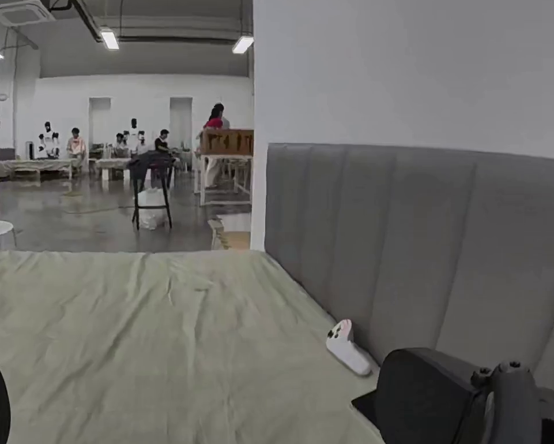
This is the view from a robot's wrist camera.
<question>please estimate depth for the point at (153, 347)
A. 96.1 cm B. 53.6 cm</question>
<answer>B</answer>
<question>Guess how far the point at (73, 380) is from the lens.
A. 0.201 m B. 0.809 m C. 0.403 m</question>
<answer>C</answer>
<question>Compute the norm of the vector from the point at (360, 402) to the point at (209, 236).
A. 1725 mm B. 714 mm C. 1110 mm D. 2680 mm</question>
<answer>D</answer>
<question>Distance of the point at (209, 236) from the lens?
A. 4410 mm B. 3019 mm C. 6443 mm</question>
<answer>B</answer>
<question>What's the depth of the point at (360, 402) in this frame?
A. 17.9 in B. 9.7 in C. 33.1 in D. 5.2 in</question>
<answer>A</answer>
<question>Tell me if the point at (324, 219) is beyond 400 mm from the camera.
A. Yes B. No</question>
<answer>A</answer>
